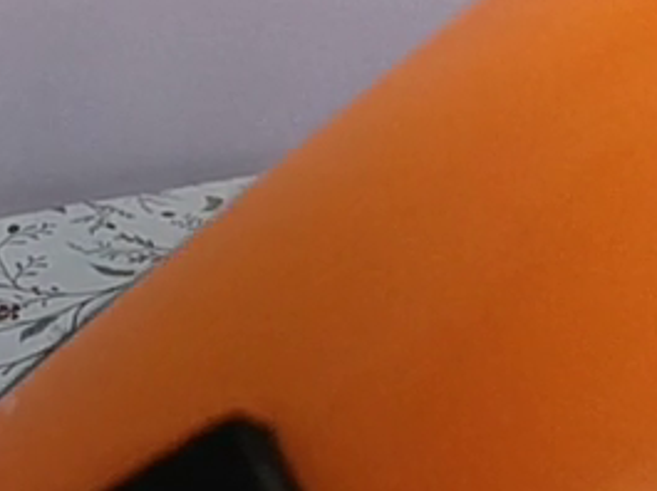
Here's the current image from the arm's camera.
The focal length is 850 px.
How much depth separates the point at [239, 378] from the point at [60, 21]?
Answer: about 45.2 cm
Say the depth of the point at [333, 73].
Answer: about 66.7 cm
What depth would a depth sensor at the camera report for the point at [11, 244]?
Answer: about 47.6 cm
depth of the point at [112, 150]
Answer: about 56.5 cm
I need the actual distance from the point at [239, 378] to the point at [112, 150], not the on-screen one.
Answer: about 54.5 cm
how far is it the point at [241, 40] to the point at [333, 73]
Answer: about 9.9 cm
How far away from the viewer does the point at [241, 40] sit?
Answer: about 59.4 cm
